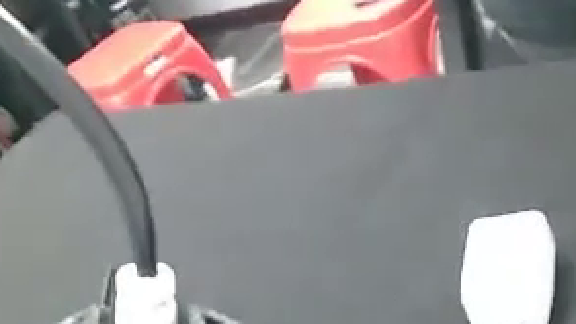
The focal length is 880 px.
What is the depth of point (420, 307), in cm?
37.7
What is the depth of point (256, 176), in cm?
54.3
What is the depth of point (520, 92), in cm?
47.8
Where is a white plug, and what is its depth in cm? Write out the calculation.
Location: (508, 248)
Endpoints: (461, 276), (553, 276)
Size in pixels = 553 − 461 = 92 px
True size ≈ 3.3 cm
Depth = focal length × true size ÷ size in pixels = 880 × 3.3 ÷ 92 = 31.6 cm
